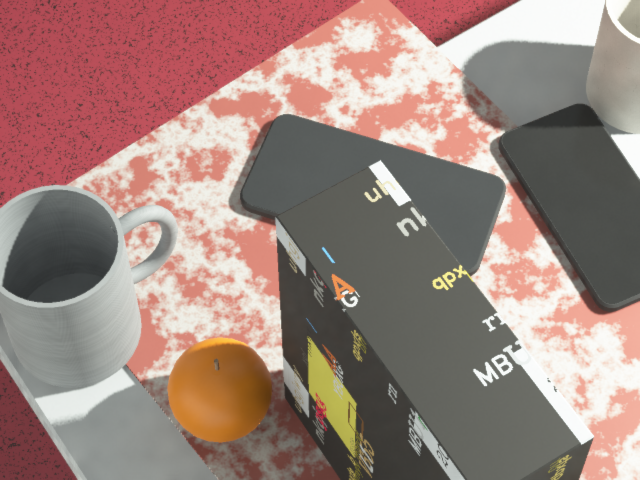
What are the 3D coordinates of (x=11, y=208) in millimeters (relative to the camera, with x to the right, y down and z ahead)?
(-176, -18, 934)

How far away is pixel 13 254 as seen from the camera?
967 mm

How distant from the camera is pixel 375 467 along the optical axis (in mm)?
866

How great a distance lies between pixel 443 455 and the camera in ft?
2.434

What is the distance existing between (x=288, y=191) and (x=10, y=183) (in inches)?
31.97

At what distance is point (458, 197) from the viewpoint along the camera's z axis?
3.425 feet

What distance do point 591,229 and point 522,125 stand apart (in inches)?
3.50

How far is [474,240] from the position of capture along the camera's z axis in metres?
1.028

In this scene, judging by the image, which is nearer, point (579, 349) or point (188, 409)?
point (188, 409)

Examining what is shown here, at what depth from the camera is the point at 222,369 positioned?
0.930 meters

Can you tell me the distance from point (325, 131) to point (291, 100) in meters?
0.039

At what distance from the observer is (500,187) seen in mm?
1048

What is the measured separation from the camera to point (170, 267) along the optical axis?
1028 millimetres

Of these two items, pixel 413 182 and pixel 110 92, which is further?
pixel 110 92

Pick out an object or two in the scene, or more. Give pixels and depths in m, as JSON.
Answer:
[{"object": "mug", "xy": [64, 265], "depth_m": 1.011}]

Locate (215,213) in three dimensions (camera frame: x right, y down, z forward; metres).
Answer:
(-0.067, -0.017, 1.048)

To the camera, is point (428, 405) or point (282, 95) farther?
point (282, 95)

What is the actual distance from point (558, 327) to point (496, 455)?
11.10 inches
